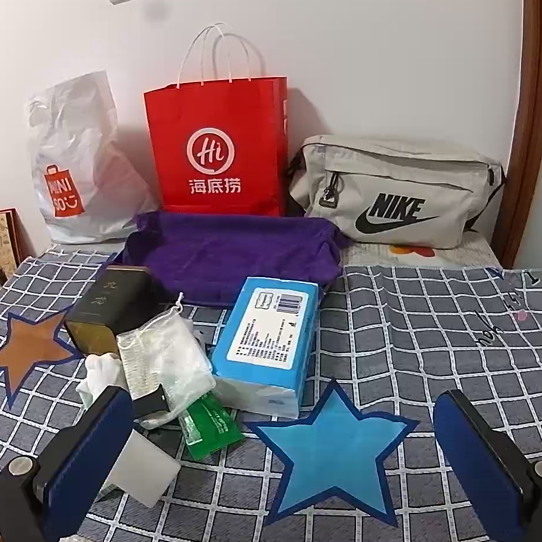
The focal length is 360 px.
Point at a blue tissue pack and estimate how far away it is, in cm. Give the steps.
Pixel: (267, 344)
Opposite edges: (220, 335), (309, 352)
Span in pixels = sqrt((309 - 220)**2 + (352 - 335)**2) = 91 px
True span ~ 9.3 cm
Depth = focal length * true span / span in pixels = 360 * 9.3 / 91 = 36.8 cm
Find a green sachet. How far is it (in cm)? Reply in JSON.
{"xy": [209, 425], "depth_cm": 31.2}
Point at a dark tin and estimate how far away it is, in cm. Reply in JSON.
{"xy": [113, 308], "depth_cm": 39.5}
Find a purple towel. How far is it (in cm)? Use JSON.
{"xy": [233, 249], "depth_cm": 60.2}
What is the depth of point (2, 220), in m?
0.787
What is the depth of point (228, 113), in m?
0.533
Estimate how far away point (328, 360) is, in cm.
40.9
